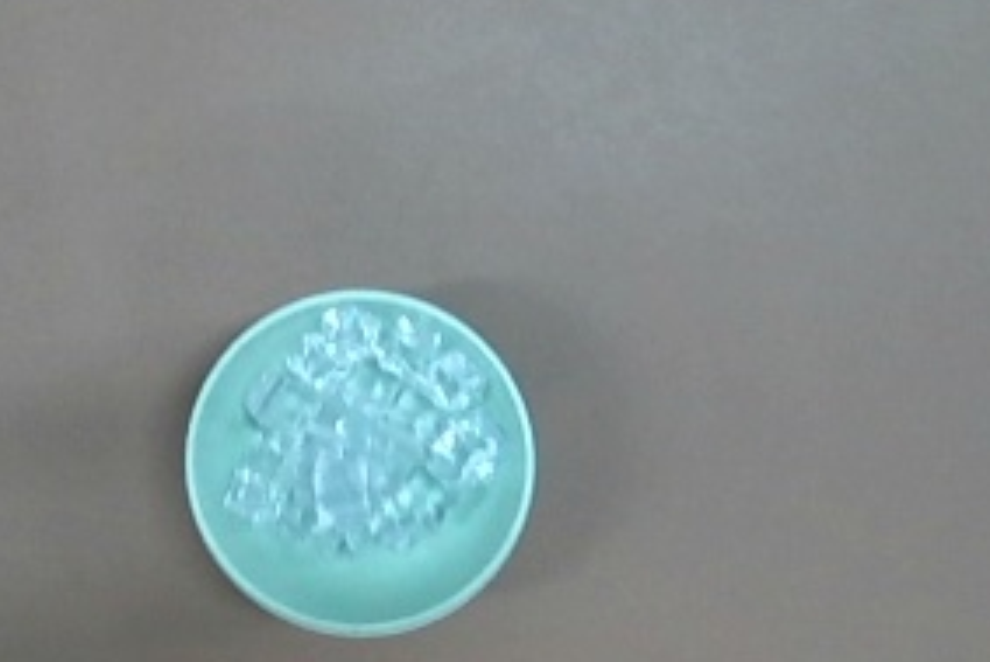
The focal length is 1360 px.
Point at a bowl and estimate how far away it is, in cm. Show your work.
Pixel: (362, 607)
Endpoints: (183, 464), (536, 464)
Span in the image = 536 - 183 = 353 px
Actual span ≈ 13.5 cm
Distance = focal length · actual span / span in the image = 1360 · 13.5 / 353 = 52.0 cm
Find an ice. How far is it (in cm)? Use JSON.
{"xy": [351, 432], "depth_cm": 54.0}
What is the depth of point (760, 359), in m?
0.57
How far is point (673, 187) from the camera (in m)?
0.55
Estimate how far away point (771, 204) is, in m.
0.56
